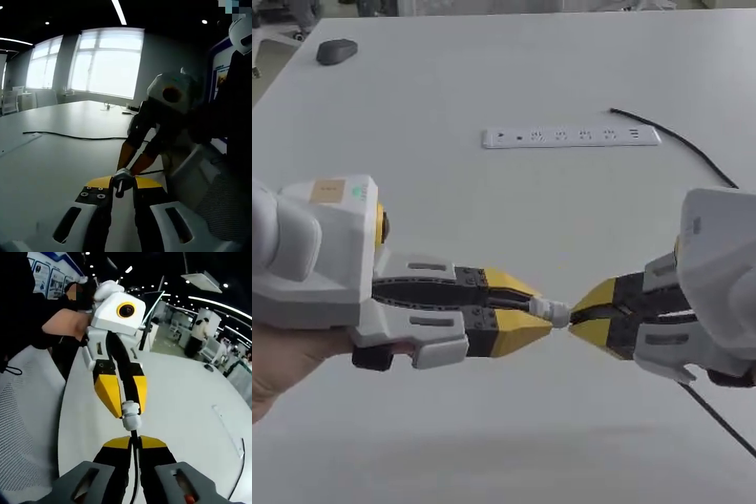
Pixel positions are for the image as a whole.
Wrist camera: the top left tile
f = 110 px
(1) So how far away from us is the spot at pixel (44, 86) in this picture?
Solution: 2733 millimeters from the camera.
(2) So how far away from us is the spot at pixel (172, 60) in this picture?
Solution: 1908 millimeters from the camera.
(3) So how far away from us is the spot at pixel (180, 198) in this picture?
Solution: 235 millimeters from the camera.
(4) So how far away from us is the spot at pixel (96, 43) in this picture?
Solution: 2157 millimeters from the camera.
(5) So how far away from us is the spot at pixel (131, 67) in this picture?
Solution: 2175 millimeters from the camera.
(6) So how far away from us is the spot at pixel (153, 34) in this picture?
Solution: 1828 millimeters from the camera.
